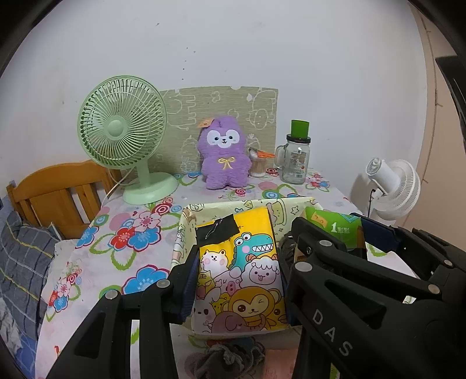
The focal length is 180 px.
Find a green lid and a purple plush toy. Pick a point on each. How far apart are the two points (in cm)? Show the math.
Green lid: at (300, 129), depth: about 43.9 cm
Purple plush toy: at (222, 151), depth: about 46.3 cm
Gap across the image: about 22.0 cm
Depth gap = 46.3 - 43.9 = 2.4 cm
Distance = sqrt(gap across the image^2 + depth gap^2) = sqrt(22.0^2 + 2.4^2) = 22.1 cm
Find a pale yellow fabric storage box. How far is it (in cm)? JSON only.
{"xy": [233, 205], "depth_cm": 24.6}
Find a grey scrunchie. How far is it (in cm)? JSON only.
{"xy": [230, 357], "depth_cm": 12.5}
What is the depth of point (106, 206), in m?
0.418
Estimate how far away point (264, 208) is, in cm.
10.8
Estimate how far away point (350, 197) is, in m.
0.771
